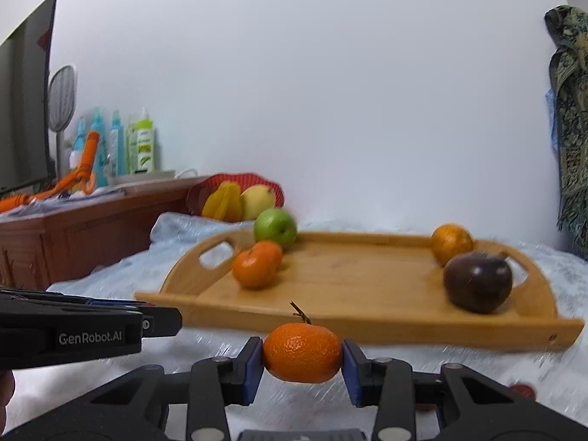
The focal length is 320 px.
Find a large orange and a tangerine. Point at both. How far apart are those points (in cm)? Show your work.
Large orange: at (300, 353), depth: about 12.7 cm
Tangerine: at (254, 269), depth: about 29.8 cm
Gap across the image: about 5.5 cm
Depth gap = 29.8 - 12.7 = 17.1 cm
Total distance = sqrt(gap across the image^2 + depth gap^2) = sqrt(5.5^2 + 17.1^2) = 18.0 cm
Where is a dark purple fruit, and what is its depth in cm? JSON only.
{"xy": [476, 279], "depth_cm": 23.0}
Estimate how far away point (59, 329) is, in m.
0.09
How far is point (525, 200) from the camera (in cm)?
64.8
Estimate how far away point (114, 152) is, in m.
0.67
